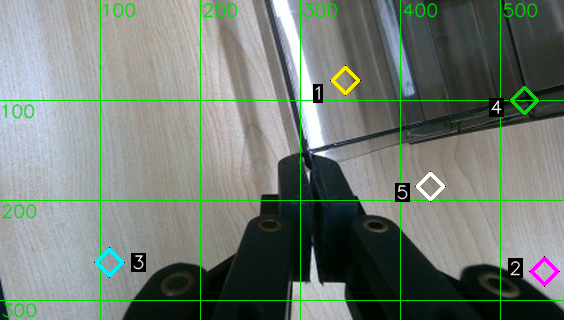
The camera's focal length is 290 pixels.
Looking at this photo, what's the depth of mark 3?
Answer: 14.3 cm
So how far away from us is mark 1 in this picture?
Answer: 16.9 cm
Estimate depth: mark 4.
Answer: 10.2 cm
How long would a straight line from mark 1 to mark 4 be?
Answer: 8.7 cm
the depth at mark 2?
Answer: 18.4 cm
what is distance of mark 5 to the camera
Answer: 17.4 cm
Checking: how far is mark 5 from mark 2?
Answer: 9.6 cm
